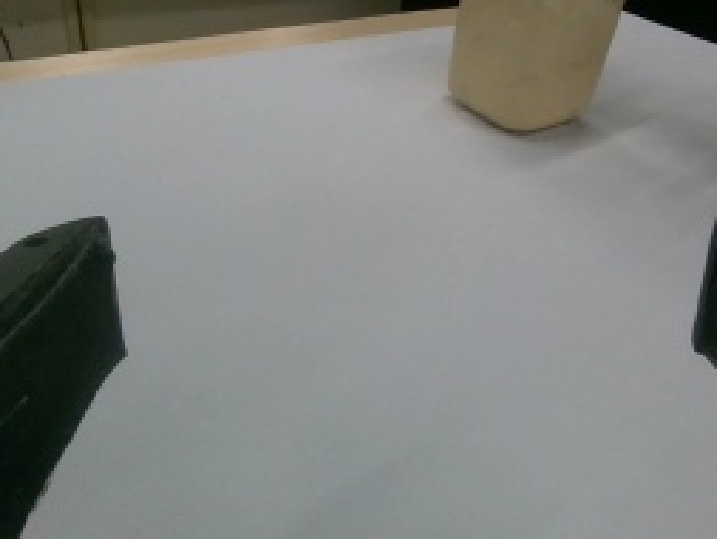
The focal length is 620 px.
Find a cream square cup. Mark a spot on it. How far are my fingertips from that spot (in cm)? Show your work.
Where the fingertips would meet: pixel (398, 240), depth ≈ 11.4 cm
Cream square cup: pixel (539, 7), depth ≈ 35.7 cm
Ahead = object depth − fingertip depth = 35.7 − 11.4 = 24.3 cm
Right of the fingertips ≈ 10.3 cm
Down from the fingertips ≈ -11.9 cm
Distance = √(ahead² + right² + down²) = √(24.3² + 10.3² + (-11.9)²) = 29.0 cm
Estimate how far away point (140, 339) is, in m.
0.230
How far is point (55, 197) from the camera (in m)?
0.301
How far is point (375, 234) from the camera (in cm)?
29.9
